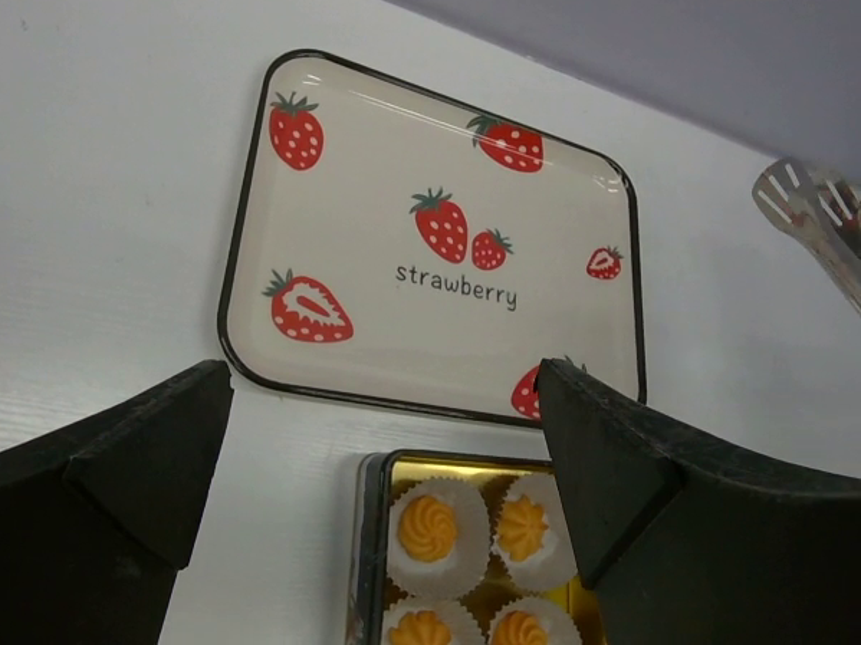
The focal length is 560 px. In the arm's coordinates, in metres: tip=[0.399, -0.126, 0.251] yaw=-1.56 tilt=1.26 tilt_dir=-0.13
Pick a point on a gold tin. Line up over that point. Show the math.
Gold tin: at (387, 476)
Where the gripper would land: (248, 450)
Gap right in the picture: about 0.076 m
Gap up in the picture: about -0.017 m
Picture right, in the arm's axes = (cos(yaw), sin(yaw)) = (cos(-1.56), sin(-1.56)) = (0.011, -1.000)
Picture up, in the arm's axes = (-sin(yaw), cos(yaw)) = (1.000, 0.011)
Move = gap right * picture right + gap up * picture up = 0.076 * (0.011, -1.000) + (-0.017) * (1.000, 0.011) = (-0.016, -0.076) m
Target = tip + move = (0.399, -0.126) + (-0.016, -0.076) = (0.383, -0.202) m
Length of the move = sqrt((-0.016)^2 + (-0.076)^2) = 0.078 m
Lined up to begin with (within 0.02 m)? 0.078 >= 0.02, so no
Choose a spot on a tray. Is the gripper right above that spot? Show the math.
Tray: at (431, 246)
Where the gripper would land: (248, 450)
Gap right in the picture: about 0.127 m
Gap up in the picture: about 0.161 m
Picture right, in the arm's axes = (cos(yaw), sin(yaw)) = (cos(-1.56), sin(-1.56)) = (0.011, -1.000)
Picture up, in the arm's axes = (-sin(yaw), cos(yaw)) = (1.000, 0.011)
Move = gap right * picture right + gap up * picture up = 0.127 * (0.011, -1.000) + 0.161 * (1.000, 0.011) = (0.162, -0.125) m
Target = tip + move = (0.399, -0.126) + (0.162, -0.125) = (0.561, -0.251) m
Length of the move = sqrt(0.162^2 + (-0.125)^2) = 0.205 m
Lined up (within 0.02 m)? 0.205 >= 0.02, so no
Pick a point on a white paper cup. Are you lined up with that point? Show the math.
White paper cup: at (447, 579)
Where the gripper would land: (248, 450)
Gap right in the picture: about 0.131 m
Gap up in the picture: about -0.079 m
Picture right, in the arm's axes = (cos(yaw), sin(yaw)) = (cos(-1.56), sin(-1.56)) = (0.011, -1.000)
Picture up, in the arm's axes = (-sin(yaw), cos(yaw)) = (1.000, 0.011)
Move = gap right * picture right + gap up * picture up = 0.131 * (0.011, -1.000) + (-0.079) * (1.000, 0.011) = (-0.078, -0.132) m
Target = tip + move = (0.399, -0.126) + (-0.078, -0.132) = (0.321, -0.258) m
Length of the move = sqrt((-0.078)^2 + (-0.132)^2) = 0.153 m
Lined up (within 0.02 m)? 0.153 >= 0.02, so no
